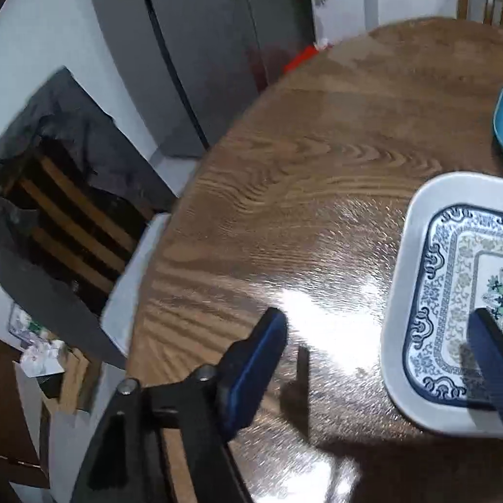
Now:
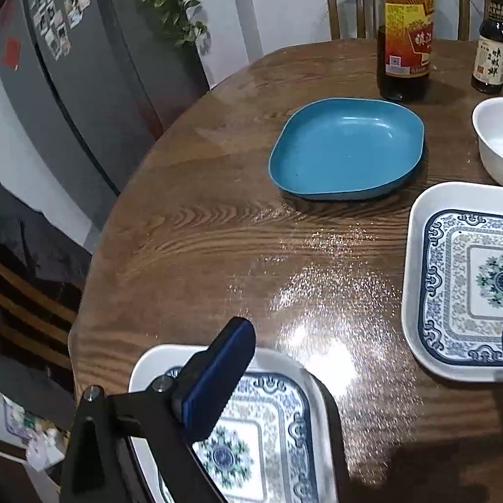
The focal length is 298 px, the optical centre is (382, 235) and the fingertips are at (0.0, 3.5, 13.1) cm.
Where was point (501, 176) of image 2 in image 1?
out of view
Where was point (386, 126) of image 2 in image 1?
out of view
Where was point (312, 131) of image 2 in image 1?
out of view
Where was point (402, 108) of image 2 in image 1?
out of view
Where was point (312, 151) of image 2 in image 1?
out of view
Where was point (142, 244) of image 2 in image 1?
[289, 171]
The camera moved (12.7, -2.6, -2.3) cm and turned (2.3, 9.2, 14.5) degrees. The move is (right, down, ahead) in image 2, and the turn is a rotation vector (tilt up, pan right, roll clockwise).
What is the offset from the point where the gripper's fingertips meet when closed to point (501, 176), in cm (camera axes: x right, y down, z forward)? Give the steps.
In image 1: out of view, so can't triangulate
Depth by eye ≈ 23.2 cm
Right of the camera ≈ 10.0 cm
Down from the camera ≈ -4.9 cm
From the fingertips = (right, down, depth) - fingertips = (10.0, -4.9, 23.2) - (0.0, 3.5, 13.1) = (10.0, -8.4, 10.1) cm
Between the fingers? no
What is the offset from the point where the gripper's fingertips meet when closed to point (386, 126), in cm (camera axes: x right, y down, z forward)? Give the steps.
In image 1: out of view, so can't triangulate
Depth by eye ≈ 28.8 cm
Right of the camera ≈ 0.4 cm
Down from the camera ≈ -11.0 cm
From the fingertips = (right, down, depth) - fingertips = (0.4, -11.0, 28.8) - (0.0, 3.5, 13.1) = (0.4, -14.5, 15.7) cm
Between the fingers? no
